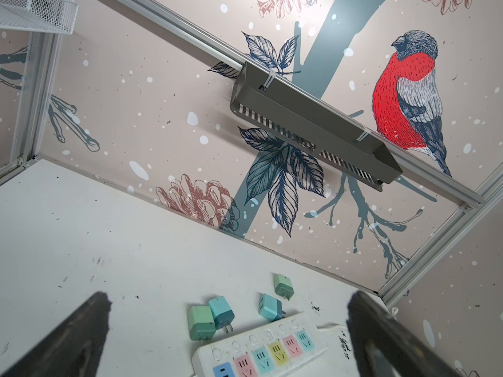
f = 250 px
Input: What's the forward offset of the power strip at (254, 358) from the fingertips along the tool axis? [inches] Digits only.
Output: 6.9
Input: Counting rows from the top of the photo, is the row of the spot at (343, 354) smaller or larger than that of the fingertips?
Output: larger
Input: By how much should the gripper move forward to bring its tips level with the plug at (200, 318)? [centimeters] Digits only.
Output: 21.5
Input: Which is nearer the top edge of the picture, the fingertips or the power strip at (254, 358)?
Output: the fingertips
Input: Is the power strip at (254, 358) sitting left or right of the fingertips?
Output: right
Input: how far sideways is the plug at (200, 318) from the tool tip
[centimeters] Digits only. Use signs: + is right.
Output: -4.3
